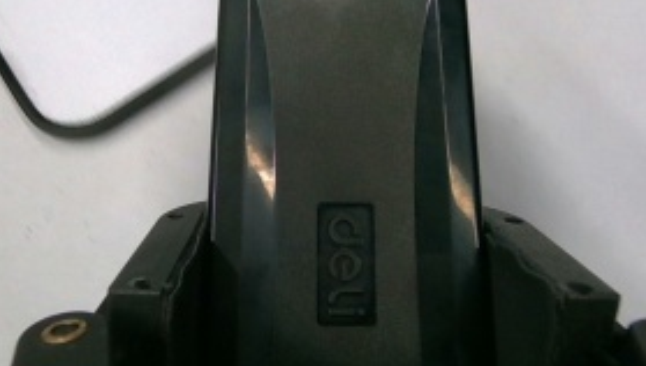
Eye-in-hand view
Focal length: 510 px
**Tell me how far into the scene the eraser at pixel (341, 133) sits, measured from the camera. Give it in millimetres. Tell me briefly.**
It's roughly 81 millimeters from the lens.

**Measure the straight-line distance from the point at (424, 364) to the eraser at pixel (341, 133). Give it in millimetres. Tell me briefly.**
roughly 37 millimeters

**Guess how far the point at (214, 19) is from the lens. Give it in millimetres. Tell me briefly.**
About 158 millimeters from the camera.

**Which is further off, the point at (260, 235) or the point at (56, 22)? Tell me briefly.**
The point at (56, 22) is further.

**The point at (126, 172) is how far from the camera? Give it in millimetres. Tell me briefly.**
About 144 millimeters from the camera.

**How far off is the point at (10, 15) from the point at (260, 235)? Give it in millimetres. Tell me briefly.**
Straight line: 140 millimeters.

